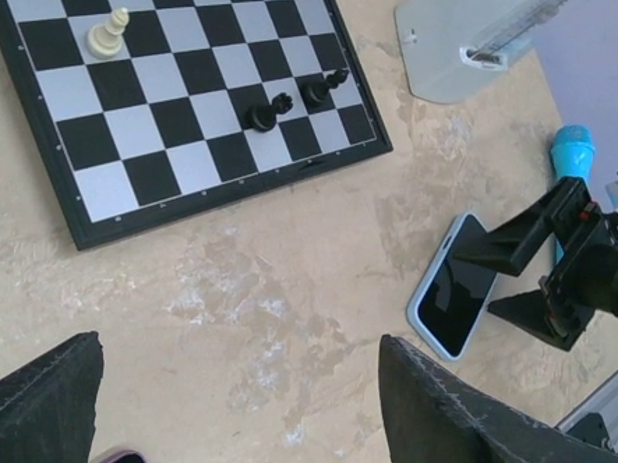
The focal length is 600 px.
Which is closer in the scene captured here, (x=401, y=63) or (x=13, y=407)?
(x=13, y=407)

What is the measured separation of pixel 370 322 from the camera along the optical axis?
53.8cm

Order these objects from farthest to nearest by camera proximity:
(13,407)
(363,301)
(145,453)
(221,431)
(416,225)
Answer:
(416,225) → (363,301) → (221,431) → (145,453) → (13,407)

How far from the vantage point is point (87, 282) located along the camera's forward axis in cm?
39.6

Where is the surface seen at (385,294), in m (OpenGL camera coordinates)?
(0.070, -0.059, -0.557)

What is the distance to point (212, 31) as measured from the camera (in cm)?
48.1

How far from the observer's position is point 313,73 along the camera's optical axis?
538 mm

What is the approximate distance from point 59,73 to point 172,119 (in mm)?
84

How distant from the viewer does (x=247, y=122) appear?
481 mm

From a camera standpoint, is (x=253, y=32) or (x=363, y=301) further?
(x=363, y=301)

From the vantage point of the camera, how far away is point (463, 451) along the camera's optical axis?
0.086m

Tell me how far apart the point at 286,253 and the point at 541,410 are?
1.177 ft

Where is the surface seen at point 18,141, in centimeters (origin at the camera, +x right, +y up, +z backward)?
(-19.4, 6.0, -38.9)

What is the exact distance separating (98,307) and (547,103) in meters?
0.652

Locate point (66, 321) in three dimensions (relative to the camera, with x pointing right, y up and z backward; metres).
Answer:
(-0.160, -0.059, -0.382)

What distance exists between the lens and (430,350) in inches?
22.66

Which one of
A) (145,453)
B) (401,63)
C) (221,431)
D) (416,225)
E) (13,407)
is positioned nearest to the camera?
(13,407)

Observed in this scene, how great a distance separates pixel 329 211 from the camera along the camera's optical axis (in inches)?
21.22

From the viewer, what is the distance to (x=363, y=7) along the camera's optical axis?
632 millimetres

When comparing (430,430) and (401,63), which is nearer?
(430,430)

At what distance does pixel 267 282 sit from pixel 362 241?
0.113 m

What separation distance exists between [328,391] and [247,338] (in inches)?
3.44

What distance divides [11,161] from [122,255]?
0.096 m
